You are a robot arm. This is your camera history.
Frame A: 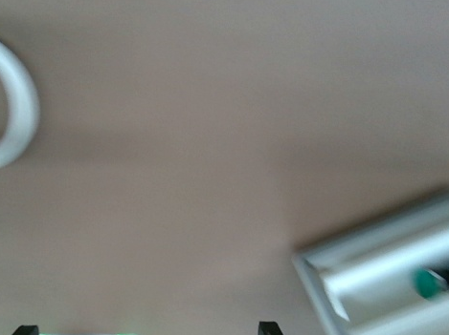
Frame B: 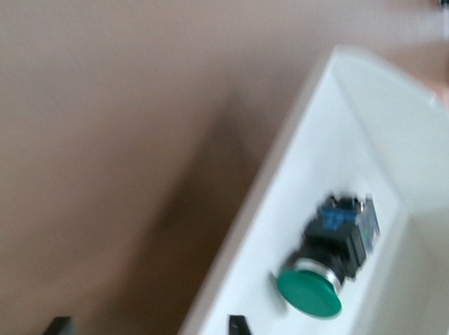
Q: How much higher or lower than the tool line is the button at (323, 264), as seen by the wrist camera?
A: Up: 1.0 centimetres
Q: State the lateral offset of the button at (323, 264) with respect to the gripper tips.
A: Right: 10.4 centimetres
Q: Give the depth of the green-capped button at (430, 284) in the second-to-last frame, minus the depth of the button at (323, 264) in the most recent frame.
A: 21.6 centimetres
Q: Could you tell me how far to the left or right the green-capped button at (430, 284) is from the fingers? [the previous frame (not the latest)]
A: Right: 32.3 centimetres
